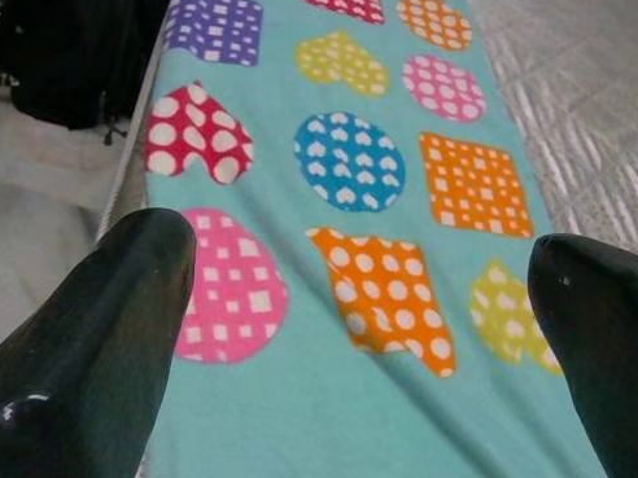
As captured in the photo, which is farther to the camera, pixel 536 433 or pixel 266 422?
pixel 536 433

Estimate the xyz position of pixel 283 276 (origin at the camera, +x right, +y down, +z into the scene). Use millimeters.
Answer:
(-30, 32, 453)

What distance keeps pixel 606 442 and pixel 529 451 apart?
1.357 feet

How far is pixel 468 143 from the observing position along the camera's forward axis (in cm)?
64.8

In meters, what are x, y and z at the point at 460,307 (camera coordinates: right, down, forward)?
(0.137, 0.066, 0.500)

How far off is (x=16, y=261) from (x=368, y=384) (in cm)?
64.6

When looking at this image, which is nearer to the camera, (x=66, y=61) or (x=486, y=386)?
(x=486, y=386)

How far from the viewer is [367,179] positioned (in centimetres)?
55.3

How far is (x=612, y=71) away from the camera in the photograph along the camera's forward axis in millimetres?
908

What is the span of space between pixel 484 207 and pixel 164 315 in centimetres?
55.1

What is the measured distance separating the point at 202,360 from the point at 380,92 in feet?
1.332

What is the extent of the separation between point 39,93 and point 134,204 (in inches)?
23.02

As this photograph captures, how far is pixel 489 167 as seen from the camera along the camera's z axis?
24.96 inches

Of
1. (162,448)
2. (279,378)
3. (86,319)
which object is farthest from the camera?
(279,378)

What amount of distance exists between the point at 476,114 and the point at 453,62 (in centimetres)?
10.4

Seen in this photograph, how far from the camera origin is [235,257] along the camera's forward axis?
0.448 metres

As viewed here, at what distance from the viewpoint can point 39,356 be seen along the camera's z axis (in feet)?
0.196

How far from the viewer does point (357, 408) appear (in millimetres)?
411

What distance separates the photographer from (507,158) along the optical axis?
656 mm

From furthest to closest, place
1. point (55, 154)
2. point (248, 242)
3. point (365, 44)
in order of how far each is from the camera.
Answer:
point (55, 154), point (365, 44), point (248, 242)

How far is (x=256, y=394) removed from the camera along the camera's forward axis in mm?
392

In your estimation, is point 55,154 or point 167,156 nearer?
point 167,156

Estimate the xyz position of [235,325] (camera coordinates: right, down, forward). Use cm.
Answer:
(-6.6, 6.8, 41.6)
